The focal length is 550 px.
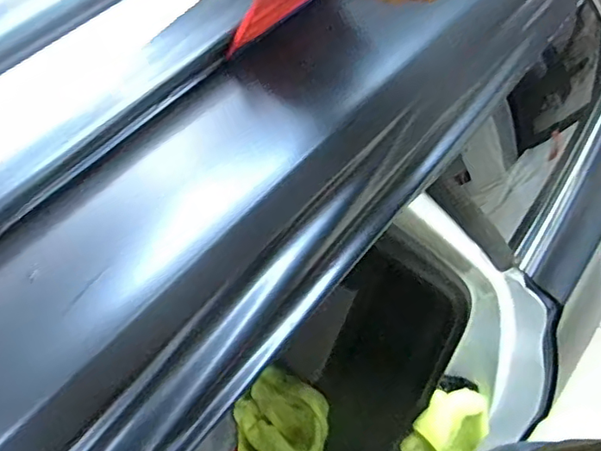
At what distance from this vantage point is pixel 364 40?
14.51 inches

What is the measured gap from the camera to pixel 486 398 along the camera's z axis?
86.0cm

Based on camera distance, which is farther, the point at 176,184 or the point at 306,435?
the point at 306,435

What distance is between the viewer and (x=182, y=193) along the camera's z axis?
34.9cm

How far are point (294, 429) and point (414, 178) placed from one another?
2.513 feet

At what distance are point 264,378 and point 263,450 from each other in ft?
0.452

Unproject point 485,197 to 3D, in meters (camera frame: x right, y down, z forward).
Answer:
(0.236, -0.035, 0.696)

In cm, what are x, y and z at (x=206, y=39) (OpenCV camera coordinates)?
(-5.6, -11.2, 32.7)

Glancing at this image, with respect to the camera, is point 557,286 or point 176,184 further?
point 557,286

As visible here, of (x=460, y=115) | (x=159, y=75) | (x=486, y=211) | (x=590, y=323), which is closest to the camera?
(x=159, y=75)

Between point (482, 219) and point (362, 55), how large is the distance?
36.5 centimetres

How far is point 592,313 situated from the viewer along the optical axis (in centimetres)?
93.4

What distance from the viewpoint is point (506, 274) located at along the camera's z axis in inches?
28.69

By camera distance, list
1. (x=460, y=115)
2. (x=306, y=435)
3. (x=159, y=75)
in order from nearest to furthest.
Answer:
(x=159, y=75) < (x=460, y=115) < (x=306, y=435)

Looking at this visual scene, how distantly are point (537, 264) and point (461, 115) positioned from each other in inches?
13.74

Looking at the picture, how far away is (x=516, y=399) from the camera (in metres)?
0.866

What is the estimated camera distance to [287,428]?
3.507ft

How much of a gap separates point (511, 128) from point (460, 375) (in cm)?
40.4

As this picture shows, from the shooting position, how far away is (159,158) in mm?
338

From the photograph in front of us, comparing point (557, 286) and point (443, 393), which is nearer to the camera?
point (557, 286)

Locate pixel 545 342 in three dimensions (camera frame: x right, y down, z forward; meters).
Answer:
(0.357, 0.171, 0.792)

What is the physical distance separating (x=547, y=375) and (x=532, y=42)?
1.724 feet

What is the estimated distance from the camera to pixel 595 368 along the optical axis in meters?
1.923
